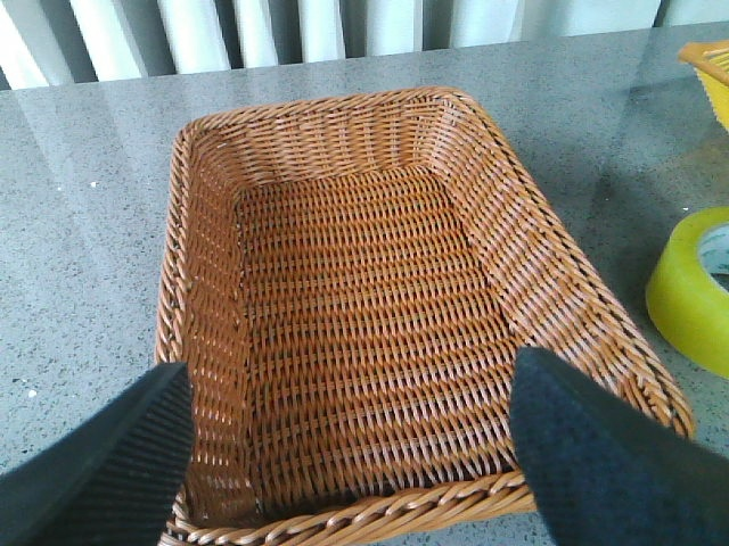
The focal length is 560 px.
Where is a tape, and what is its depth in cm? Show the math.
Position in the image: (687, 298)
Opposite edges: (687, 217), (687, 356)
Apparent span = 356 - 217 = 139 px
Real span ≈ 9.0 cm
Depth = focal length * real span / apparent span = 560 * 9.0 / 139 = 36.3 cm
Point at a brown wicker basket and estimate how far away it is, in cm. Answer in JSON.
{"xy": [368, 255], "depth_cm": 40.2}
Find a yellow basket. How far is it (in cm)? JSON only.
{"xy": [710, 57], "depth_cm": 50.0}
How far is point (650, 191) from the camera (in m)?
0.474
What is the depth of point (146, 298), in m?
0.392
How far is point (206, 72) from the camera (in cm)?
64.5
